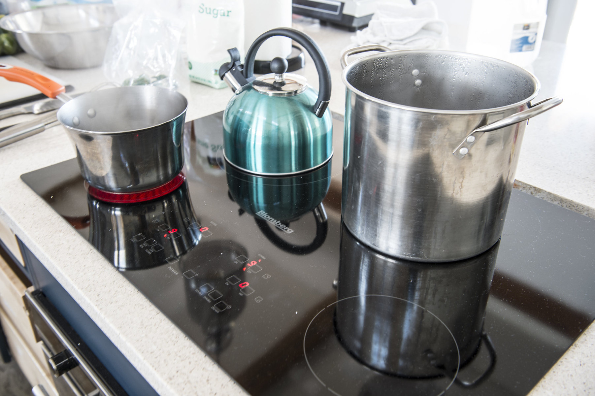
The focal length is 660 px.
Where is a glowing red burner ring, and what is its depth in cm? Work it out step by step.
Pixel: (135, 194)
Opposite edges: (93, 197), (181, 185)
Apparent size = √((181 - 93)² + (197 - 185)²) = 89 px
Physical size ≈ 14.0 cm
Distance from the camera = focal length · physical size / apparent size = 660 · 14.0 / 89 = 103.8 cm
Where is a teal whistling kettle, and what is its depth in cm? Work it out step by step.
Pixel: (277, 114)
Opposite edges: (272, 29), (280, 174)
Apparent size = √((280 - 272)² + (174 - 29)²) = 145 px
Physical size ≈ 23.4 cm
Distance from the camera = focal length · physical size / apparent size = 660 · 23.4 / 145 = 106.5 cm
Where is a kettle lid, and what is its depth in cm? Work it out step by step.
Pixel: (280, 81)
Opposite edges: (254, 80), (306, 82)
Apparent size = √((306 - 254)² + (82 - 80)²) = 52 px
Physical size ≈ 8.3 cm
Distance from the camera = focal length · physical size / apparent size = 660 · 8.3 / 52 = 105.3 cm
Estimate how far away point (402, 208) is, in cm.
84.2
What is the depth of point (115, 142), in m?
0.95
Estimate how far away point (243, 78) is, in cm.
112.9
